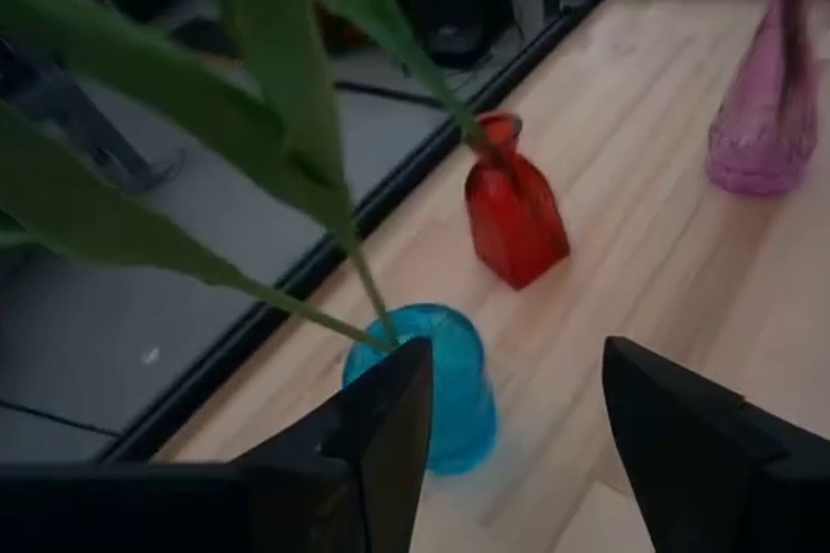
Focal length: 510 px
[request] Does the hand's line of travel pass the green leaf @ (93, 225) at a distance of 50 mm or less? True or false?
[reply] False
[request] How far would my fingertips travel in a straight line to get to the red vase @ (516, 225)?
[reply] ~223 mm
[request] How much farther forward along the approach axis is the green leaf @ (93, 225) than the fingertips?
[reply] ~10 mm
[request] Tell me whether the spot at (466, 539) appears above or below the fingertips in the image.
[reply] Below
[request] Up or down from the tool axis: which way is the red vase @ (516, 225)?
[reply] Down
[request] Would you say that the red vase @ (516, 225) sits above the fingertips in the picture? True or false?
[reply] True
